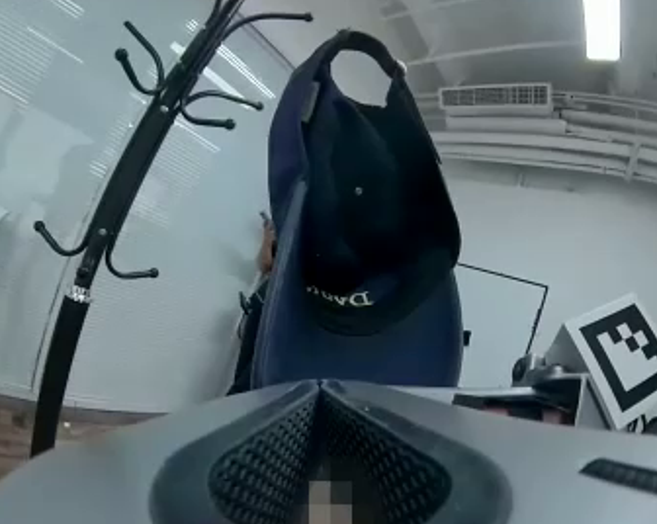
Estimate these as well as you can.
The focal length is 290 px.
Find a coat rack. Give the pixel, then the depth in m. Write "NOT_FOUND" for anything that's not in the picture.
(139, 159), 0.41 m
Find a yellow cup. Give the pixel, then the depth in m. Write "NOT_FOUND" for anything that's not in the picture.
NOT_FOUND
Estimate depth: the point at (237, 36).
Around 1.27 m.
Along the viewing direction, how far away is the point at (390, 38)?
2.02 m or so.
